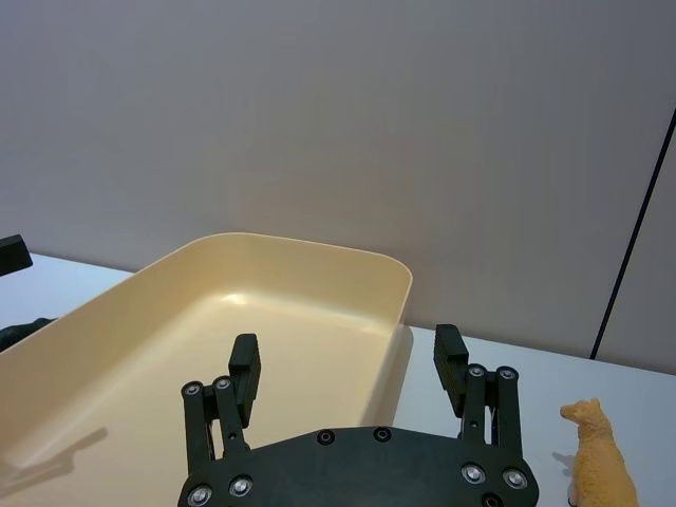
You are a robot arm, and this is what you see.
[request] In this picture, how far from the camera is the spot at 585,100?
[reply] Maybe 32.9 cm.
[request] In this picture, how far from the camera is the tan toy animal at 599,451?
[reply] Maybe 25.1 cm.
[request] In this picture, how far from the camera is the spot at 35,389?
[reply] Maybe 29.9 cm.
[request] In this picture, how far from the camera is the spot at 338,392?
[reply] Maybe 36.7 cm.
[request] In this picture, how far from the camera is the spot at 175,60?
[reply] Maybe 40.2 cm.
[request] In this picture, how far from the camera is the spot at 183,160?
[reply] Maybe 45.0 cm.
